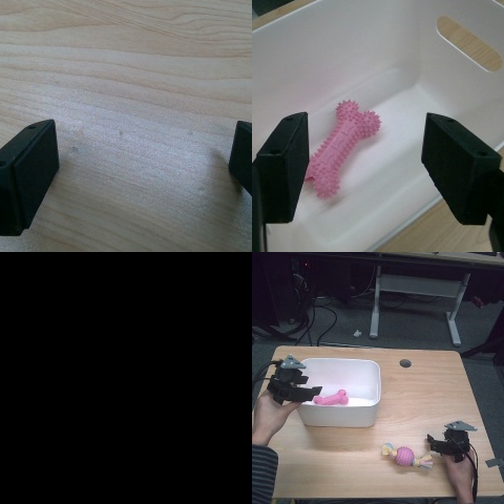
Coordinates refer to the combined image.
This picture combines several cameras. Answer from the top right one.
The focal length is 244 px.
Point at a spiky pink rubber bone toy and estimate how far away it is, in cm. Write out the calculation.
Pixel: (343, 147)
Edges: (317, 195), (362, 111)
Apparent size = √((362 − 317)² + (195 − 111)²) = 95 px
Actual size ≈ 10.8 cm
Depth = focal length × actual size ÷ apparent size = 244 × 10.8 ÷ 95 = 27.7 cm
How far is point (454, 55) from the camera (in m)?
0.272
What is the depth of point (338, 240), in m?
0.251
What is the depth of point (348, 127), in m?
0.282
